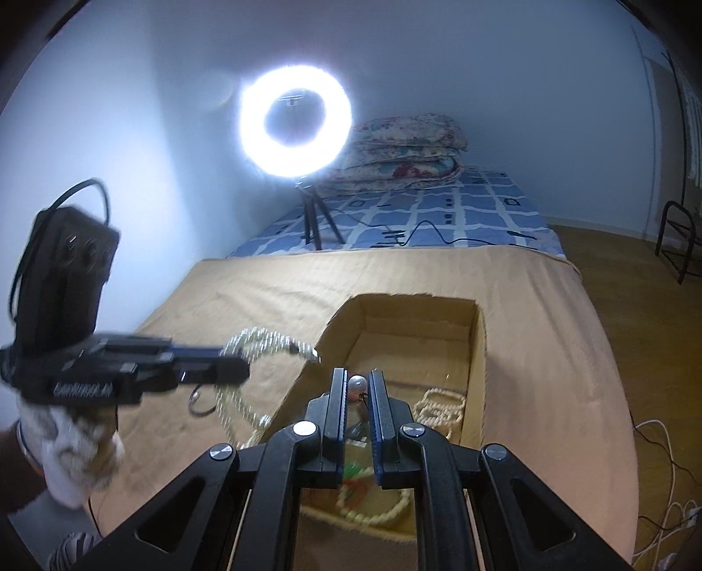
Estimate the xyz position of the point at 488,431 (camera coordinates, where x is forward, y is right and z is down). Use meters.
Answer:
(0.228, 0.139, 0.127)

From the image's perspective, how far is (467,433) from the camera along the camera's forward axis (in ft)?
0.684

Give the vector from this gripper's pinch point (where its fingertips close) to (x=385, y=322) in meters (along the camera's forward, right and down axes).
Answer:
(0.235, 0.043, -0.014)

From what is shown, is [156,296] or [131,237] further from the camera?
[156,296]

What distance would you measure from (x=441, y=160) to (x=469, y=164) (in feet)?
1.614

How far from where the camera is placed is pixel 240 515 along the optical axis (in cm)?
5.4

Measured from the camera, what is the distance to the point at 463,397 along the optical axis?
10.27 inches

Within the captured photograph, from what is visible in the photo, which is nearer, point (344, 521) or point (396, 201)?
point (344, 521)

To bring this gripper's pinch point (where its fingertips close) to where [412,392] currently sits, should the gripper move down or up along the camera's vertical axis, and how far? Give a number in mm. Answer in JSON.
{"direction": "down", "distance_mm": 60}

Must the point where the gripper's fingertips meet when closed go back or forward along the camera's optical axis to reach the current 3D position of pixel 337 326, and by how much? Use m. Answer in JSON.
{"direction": "forward", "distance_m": 0.199}

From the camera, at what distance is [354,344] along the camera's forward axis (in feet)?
1.191

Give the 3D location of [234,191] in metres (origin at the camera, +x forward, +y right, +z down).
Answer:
(0.856, -0.429, -0.418)

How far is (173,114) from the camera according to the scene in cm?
53.9

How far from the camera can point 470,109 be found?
105.6cm

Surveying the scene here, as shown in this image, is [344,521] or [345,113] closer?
[344,521]

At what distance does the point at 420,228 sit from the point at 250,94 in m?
0.560

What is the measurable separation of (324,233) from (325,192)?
0.490m

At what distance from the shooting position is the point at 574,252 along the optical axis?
1.006 meters

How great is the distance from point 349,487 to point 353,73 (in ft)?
5.572

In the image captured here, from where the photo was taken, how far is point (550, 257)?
0.445m

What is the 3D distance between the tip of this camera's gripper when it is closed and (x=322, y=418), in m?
0.045

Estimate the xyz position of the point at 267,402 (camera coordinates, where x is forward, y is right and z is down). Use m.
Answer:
(0.318, -0.108, 0.124)

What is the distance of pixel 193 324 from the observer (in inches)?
20.06

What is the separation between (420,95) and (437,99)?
0.290 ft

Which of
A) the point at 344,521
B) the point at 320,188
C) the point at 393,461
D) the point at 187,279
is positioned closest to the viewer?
the point at 393,461

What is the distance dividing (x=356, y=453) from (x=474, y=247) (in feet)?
1.514

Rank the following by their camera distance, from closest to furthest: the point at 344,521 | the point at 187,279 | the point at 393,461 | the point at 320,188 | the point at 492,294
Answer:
the point at 393,461 < the point at 344,521 < the point at 492,294 < the point at 187,279 < the point at 320,188
